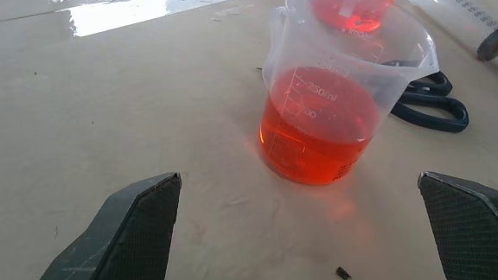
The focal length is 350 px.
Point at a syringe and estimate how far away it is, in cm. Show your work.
Position in the image: (488, 38)
Edges: (454, 36), (478, 5)
Apparent size = sqrt((478 - 454)^2 + (36 - 5)^2) = 39 px
Actual size: about 3.9 cm
Distance = focal length * actual size / apparent size = 350 * 3.9 / 39 = 35.0 cm
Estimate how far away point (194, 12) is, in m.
0.27
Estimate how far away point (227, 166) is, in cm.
17.7
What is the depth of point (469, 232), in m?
0.08
